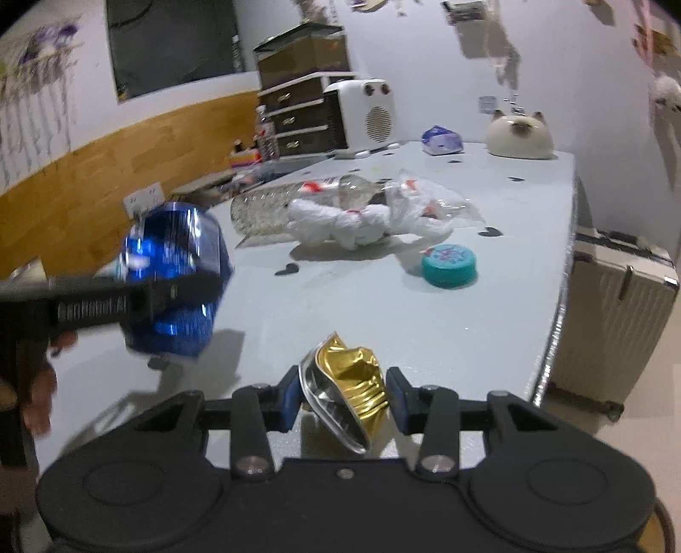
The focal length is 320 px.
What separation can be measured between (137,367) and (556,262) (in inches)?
15.57

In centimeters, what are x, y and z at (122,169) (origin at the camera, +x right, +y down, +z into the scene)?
(-84.7, -47.3, 89.9)

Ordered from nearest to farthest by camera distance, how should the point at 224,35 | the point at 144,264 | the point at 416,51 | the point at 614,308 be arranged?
the point at 144,264 < the point at 614,308 < the point at 416,51 < the point at 224,35

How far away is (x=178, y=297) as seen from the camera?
15.0cm

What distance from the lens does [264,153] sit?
1.087m

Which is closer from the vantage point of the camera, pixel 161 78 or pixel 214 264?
pixel 214 264

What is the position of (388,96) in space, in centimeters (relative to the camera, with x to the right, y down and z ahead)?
(12.3, -60.0, 81.7)

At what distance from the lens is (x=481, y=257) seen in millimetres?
282

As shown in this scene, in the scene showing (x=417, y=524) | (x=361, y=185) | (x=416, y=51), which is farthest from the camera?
(x=416, y=51)

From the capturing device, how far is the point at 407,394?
0.336 feet

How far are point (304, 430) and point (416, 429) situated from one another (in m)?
0.085

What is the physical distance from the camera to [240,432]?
6.7 centimetres

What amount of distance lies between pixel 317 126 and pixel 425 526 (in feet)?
3.554

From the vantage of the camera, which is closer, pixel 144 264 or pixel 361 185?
pixel 144 264

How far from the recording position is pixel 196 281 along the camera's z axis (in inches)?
6.37

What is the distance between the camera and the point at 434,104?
0.873 metres

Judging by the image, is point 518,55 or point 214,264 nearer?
point 214,264

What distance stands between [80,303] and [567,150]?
1.028 metres

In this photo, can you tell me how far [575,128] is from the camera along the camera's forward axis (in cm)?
62.3

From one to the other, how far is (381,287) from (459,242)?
0.112 metres

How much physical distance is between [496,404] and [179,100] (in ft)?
4.689

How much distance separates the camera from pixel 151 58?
33.33 inches

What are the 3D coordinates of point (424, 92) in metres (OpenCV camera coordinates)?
(0.253, -0.667, 0.864)
